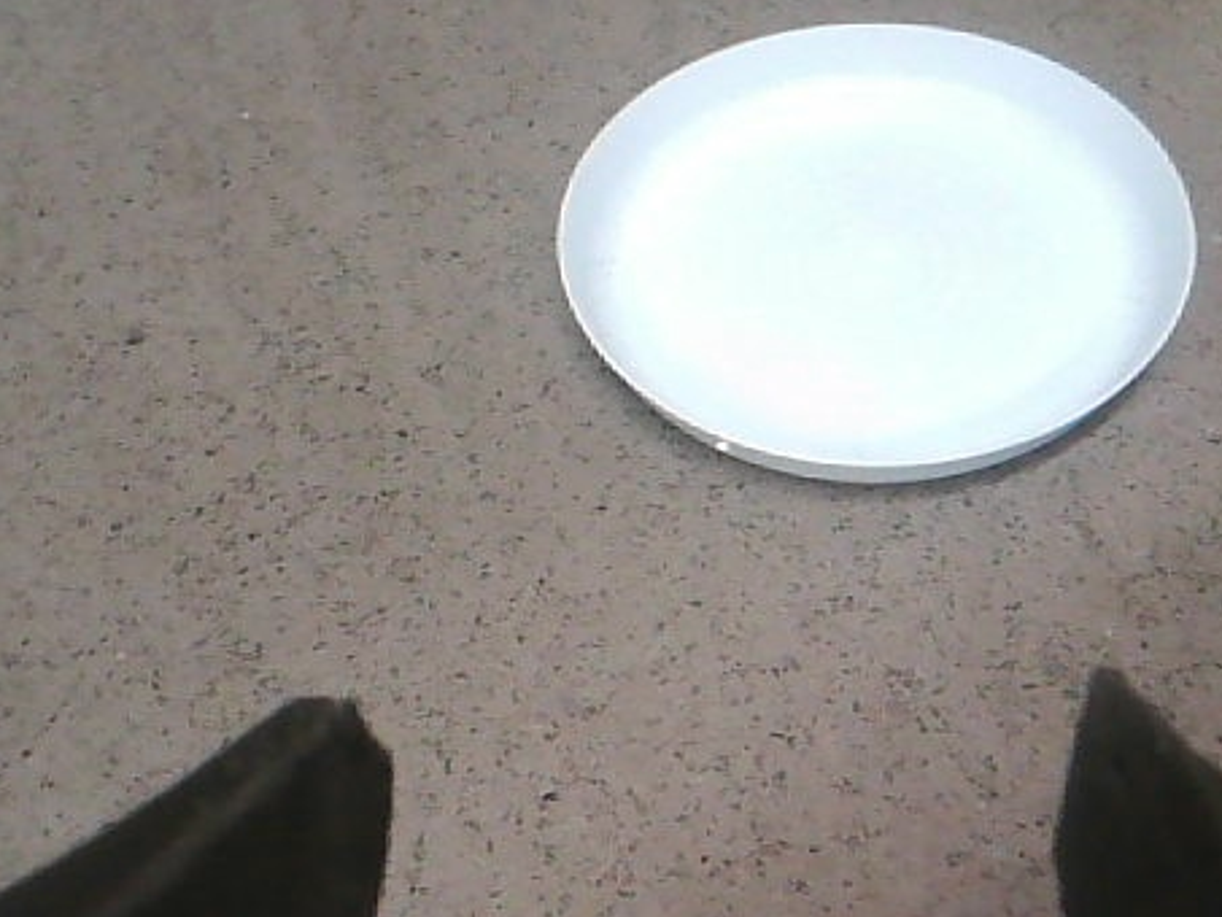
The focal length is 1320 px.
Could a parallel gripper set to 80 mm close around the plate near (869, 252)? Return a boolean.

False

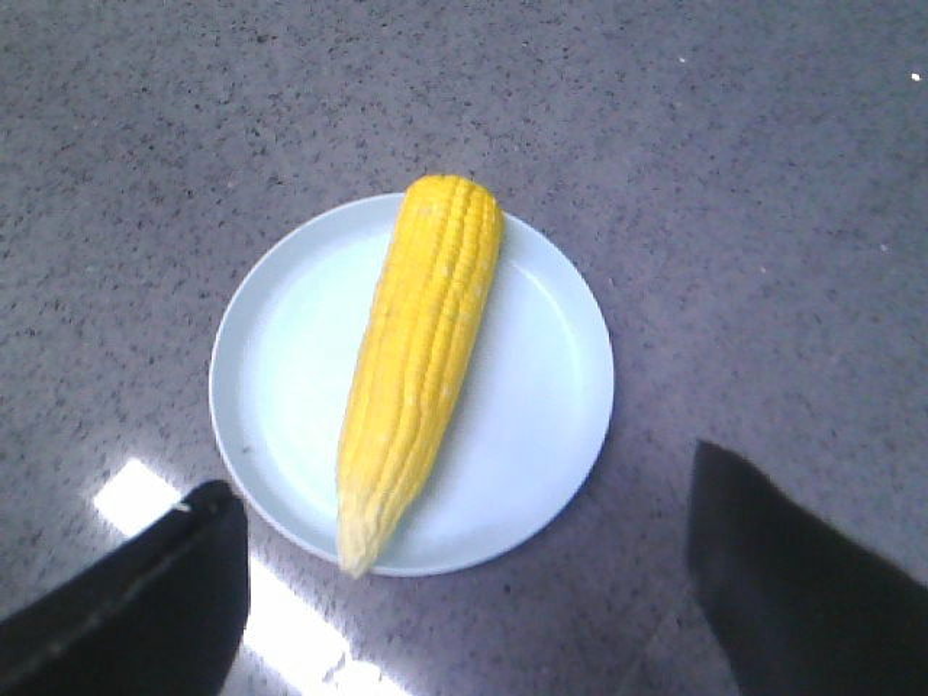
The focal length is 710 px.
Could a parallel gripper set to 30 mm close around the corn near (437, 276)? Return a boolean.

False

